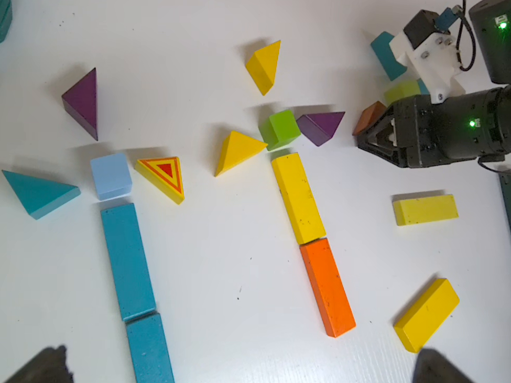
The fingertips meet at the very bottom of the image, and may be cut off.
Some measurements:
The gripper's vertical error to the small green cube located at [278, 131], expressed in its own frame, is 4.7 cm down.
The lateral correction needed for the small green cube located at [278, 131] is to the right.
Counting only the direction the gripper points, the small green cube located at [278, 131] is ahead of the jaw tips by 28.5 cm.
